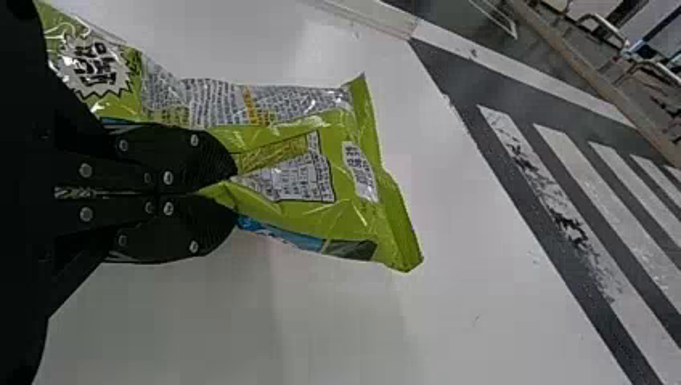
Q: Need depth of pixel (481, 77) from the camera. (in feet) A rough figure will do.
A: 11
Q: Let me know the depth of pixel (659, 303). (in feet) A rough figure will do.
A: 7
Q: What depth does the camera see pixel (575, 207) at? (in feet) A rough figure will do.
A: 8
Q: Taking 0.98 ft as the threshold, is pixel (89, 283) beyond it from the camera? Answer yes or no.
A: No
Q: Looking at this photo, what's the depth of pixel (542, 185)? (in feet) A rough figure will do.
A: 8
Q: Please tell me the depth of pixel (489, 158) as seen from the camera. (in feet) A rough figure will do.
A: 8
